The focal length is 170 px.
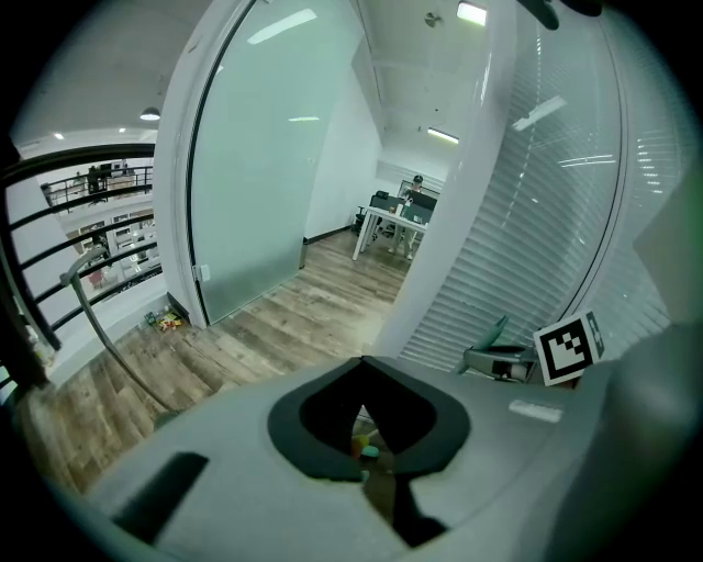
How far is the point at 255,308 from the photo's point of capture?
1036 millimetres

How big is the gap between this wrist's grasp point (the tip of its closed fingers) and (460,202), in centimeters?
29.6

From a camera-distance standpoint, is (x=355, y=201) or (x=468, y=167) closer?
(x=468, y=167)

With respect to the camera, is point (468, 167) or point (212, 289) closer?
point (468, 167)

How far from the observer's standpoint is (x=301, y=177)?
1056mm

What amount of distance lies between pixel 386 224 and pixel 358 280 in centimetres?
314.2

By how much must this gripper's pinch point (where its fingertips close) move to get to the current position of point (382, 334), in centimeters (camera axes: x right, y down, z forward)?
(6.0, 9.1, 30.1)

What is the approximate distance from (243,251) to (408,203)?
2251 mm

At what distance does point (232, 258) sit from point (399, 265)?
7.801 feet

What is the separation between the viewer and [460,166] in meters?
0.228

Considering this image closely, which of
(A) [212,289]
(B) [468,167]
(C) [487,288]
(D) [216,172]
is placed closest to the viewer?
(B) [468,167]

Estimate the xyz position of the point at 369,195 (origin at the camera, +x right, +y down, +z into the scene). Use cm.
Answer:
(36.1, -226.1, 425.2)

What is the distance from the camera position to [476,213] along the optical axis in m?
0.253

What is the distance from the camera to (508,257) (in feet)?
0.908

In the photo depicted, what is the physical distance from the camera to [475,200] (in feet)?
0.804

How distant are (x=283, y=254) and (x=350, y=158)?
2394 mm

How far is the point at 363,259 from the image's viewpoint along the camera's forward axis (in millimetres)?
2444

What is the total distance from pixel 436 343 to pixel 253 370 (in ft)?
2.735

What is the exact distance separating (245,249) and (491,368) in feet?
3.778

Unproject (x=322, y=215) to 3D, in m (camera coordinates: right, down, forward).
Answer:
(-0.536, -0.992, 2.495)

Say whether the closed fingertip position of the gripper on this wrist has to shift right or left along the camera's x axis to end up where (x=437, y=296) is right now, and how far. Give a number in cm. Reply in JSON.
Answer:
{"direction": "right", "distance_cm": 17.1}

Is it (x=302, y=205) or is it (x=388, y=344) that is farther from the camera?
(x=302, y=205)

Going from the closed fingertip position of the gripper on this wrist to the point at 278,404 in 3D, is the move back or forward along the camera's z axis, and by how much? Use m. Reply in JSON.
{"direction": "back", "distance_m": 0.056}

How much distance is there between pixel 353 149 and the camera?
2.488m

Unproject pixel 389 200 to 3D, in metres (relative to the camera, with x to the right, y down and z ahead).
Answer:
(0.510, -1.212, 2.404)

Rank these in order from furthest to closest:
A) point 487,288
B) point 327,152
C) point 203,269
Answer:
point 327,152
point 203,269
point 487,288

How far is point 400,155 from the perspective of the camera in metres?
3.879
